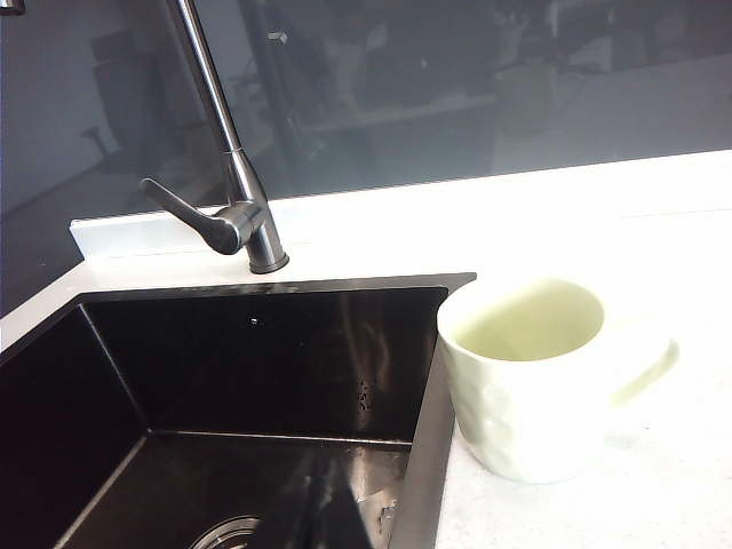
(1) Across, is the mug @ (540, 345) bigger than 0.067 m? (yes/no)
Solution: Yes
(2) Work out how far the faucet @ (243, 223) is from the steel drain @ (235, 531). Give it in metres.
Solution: 0.317 m
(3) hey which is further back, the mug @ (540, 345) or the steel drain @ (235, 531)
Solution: The steel drain
